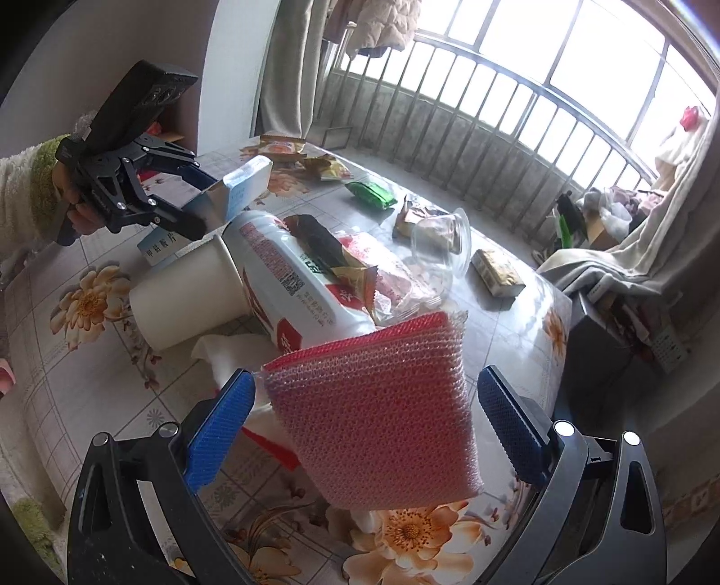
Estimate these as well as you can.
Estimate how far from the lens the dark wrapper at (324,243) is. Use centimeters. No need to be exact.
18 centimetres
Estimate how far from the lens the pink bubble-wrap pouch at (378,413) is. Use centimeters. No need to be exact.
9 centimetres
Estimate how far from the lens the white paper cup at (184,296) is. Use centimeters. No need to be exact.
14 centimetres
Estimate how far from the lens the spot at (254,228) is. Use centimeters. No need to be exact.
19 centimetres
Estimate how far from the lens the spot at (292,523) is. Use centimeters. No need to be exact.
12 centimetres
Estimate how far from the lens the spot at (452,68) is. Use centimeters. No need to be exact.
120 centimetres
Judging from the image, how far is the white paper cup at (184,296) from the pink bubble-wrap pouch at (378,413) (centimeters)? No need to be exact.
14 centimetres
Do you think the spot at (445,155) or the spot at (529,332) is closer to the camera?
the spot at (529,332)
